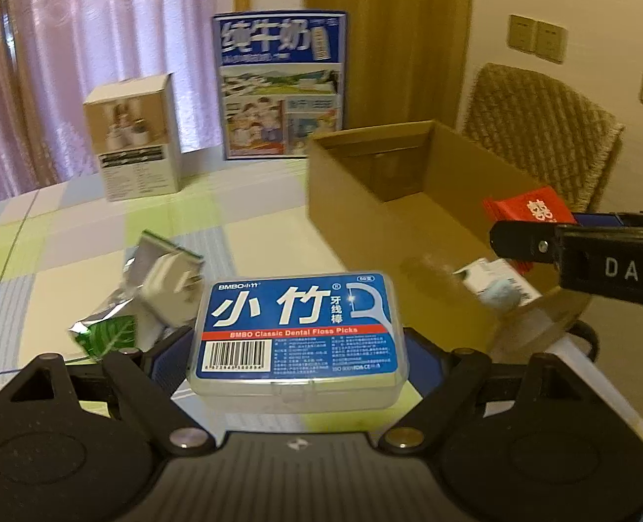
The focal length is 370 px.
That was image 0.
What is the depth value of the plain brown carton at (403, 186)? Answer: 561 millimetres
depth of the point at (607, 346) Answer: 719 millimetres
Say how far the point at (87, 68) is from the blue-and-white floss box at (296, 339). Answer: 1511 millimetres
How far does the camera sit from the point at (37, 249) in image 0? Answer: 447 millimetres
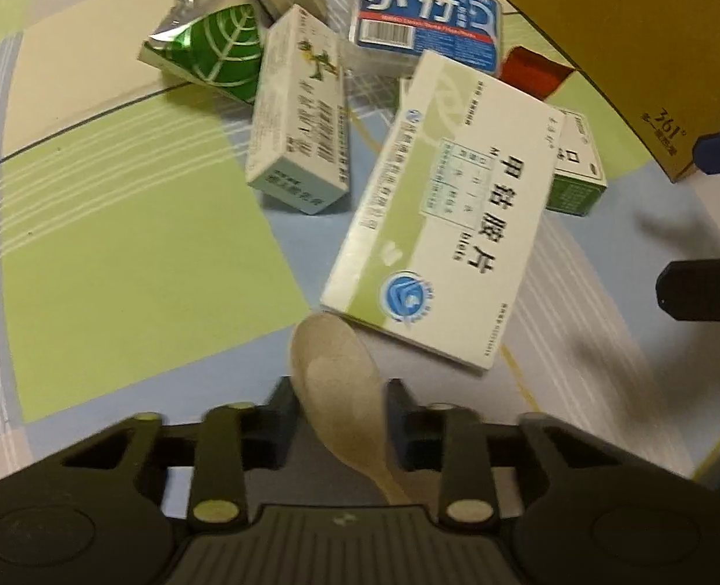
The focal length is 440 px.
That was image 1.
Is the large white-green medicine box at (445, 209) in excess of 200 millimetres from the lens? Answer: no
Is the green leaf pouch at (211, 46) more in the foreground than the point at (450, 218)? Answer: no
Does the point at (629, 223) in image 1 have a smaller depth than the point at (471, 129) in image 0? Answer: yes
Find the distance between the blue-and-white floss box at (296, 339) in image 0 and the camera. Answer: 132 millimetres
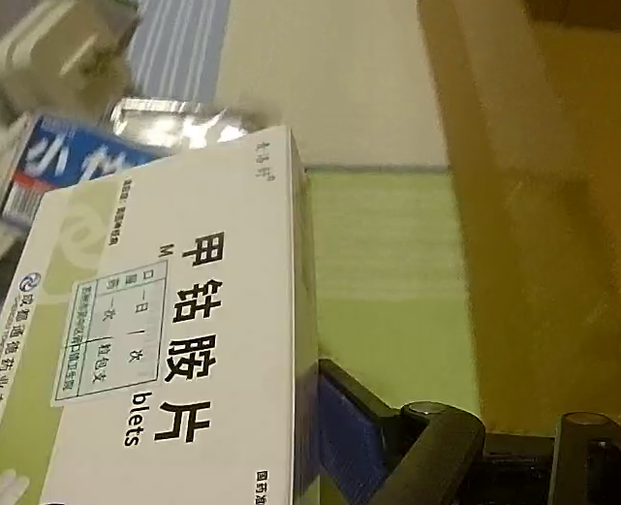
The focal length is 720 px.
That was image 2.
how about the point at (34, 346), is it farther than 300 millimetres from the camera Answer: no
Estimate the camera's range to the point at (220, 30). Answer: 423 millimetres
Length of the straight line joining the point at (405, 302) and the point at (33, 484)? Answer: 230 millimetres
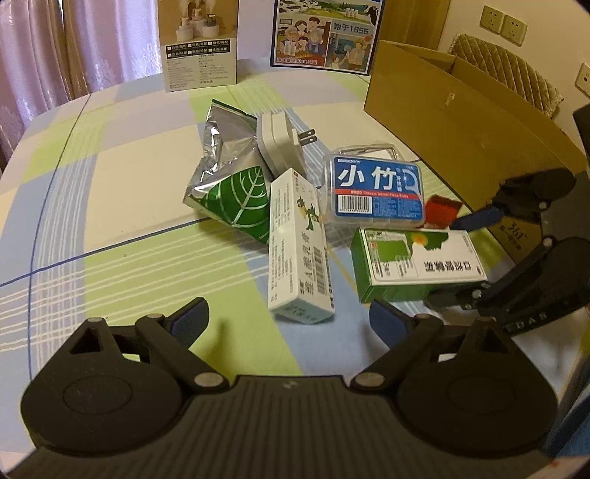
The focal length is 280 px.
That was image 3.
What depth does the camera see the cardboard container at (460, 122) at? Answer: 255 millimetres
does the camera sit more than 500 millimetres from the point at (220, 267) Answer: no
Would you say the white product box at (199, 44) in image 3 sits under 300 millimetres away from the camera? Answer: no
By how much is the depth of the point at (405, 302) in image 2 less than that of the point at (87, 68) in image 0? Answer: 755 millimetres
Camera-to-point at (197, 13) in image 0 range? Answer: 1135 millimetres
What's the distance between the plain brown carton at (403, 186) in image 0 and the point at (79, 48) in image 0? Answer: 1335 millimetres
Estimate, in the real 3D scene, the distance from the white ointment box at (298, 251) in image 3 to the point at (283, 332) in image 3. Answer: 59 millimetres
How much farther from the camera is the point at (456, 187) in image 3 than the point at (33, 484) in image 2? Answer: 191 millimetres
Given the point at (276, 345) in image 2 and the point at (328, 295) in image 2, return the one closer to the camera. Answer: the point at (276, 345) in image 2
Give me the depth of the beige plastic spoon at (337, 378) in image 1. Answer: 149 millimetres
